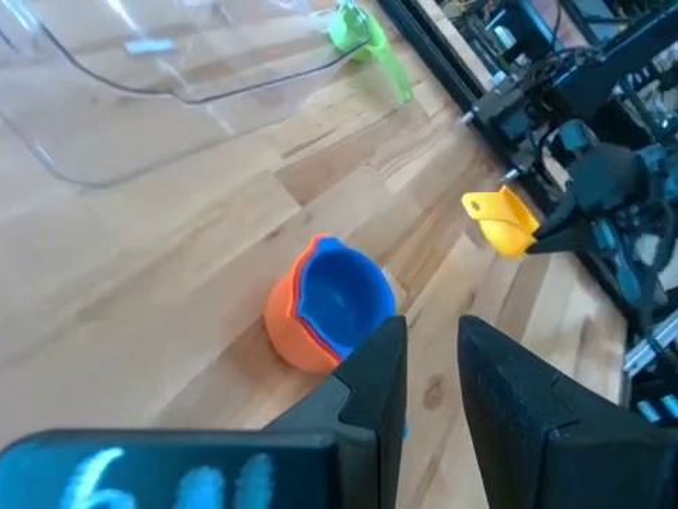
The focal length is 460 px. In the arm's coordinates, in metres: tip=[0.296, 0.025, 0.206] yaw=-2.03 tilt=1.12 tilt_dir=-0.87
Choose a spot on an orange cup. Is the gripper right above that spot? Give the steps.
Orange cup: at (294, 328)
Spot straight below the gripper: (162, 475)
Error right in the image ≈ 0.045 m
Error up in the image ≈ 0.086 m
Image right, in the arm's axes = (cos(yaw), sin(yaw)) = (cos(-2.03), sin(-2.03)) = (-0.443, -0.896)
Image up, in the arm's axes = (-sin(yaw), cos(yaw)) = (0.896, -0.443)
Move = error right × image right + error up × image up = 0.045 × (-0.443, -0.896) + 0.086 × (0.896, -0.443) = (0.057, -0.078) m
New position = tip + move = (0.296, 0.025) + (0.057, -0.078) = (0.353, -0.053) m
Distance to move = √(0.057² + (-0.078)²) = 0.097 m
Lined up (within 0.02 m)? 0.097 ≥ 0.02, so no
